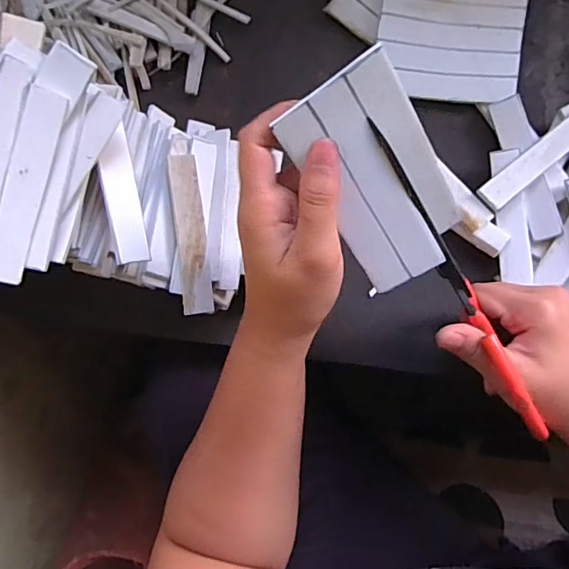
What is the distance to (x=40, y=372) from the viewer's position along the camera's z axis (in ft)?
1.878

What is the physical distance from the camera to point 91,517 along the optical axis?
57.2 centimetres

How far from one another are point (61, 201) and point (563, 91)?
36.4cm

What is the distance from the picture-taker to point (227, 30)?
1.323 ft

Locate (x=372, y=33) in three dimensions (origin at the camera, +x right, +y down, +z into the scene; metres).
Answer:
(0.069, -0.197, 0.385)

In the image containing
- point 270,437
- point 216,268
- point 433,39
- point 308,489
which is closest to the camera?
point 270,437

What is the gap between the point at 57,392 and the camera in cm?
60.3

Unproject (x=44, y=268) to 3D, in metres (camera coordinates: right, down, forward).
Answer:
(-0.136, -0.009, 0.278)

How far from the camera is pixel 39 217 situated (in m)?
0.274

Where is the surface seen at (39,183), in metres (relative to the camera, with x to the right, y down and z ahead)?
(-0.136, -0.056, 0.271)

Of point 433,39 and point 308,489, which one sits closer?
point 433,39

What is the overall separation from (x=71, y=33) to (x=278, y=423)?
1.140 feet

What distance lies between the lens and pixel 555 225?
34.4 cm

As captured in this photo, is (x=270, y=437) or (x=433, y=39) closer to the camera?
(x=270, y=437)

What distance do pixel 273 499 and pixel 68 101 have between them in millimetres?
275

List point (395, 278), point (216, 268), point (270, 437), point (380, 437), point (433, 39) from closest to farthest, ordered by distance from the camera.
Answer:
point (395, 278) → point (270, 437) → point (216, 268) → point (433, 39) → point (380, 437)

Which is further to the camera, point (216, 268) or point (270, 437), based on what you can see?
point (216, 268)

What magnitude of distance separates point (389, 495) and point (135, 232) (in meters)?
0.363

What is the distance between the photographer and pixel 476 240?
1.144 feet

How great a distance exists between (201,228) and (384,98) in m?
0.156

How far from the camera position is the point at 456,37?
377mm

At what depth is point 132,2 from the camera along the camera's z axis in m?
0.402

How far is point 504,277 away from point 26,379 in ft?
1.647
